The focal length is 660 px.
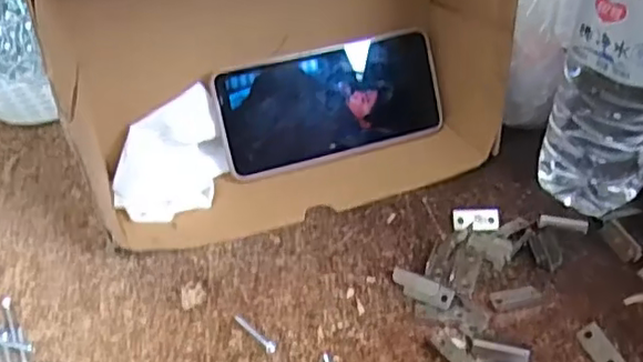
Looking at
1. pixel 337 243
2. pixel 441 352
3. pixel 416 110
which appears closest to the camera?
pixel 441 352

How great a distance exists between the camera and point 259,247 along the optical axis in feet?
1.381

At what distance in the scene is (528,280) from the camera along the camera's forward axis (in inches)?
15.64

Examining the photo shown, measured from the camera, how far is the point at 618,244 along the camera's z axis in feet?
1.366

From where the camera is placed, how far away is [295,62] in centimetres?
46.4

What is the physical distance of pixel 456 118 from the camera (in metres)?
0.499

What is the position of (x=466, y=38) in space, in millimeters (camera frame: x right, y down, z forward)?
(101, -100, 464)

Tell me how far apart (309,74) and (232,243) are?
132mm

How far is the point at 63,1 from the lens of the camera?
1.318 feet

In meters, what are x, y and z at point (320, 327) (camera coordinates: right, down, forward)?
(0.000, 0.082, 0.372)

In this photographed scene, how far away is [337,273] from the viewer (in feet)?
1.321

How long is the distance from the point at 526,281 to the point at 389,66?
0.184 meters

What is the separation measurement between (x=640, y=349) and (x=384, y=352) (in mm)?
138

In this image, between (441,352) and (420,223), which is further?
(420,223)

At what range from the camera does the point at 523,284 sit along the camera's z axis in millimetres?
395

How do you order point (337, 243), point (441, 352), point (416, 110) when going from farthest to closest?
1. point (416, 110)
2. point (337, 243)
3. point (441, 352)

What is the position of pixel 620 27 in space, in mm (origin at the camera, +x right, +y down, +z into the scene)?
(164, -84, 364)

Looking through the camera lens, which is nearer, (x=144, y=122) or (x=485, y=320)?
(x=485, y=320)

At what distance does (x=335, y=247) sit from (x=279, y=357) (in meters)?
0.088

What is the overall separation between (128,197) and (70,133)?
81 millimetres

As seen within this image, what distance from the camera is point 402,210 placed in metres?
0.446

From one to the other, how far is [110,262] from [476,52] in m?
0.280

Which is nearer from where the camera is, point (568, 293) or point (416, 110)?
point (568, 293)
